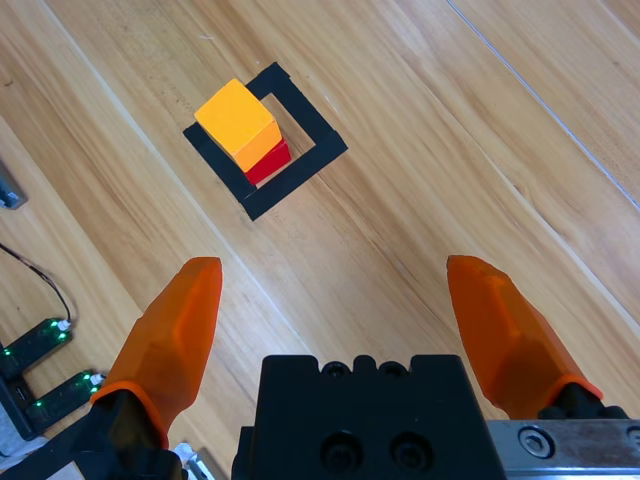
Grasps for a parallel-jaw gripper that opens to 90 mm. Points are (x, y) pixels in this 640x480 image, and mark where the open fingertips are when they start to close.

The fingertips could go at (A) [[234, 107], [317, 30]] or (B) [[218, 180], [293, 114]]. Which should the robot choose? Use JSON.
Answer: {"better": "B", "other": "finger_hits_object"}

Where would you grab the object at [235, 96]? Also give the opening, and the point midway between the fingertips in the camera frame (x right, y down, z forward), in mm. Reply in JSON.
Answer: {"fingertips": [[213, 163], [275, 107]], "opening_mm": 61, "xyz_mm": [-55, -83, 286]}

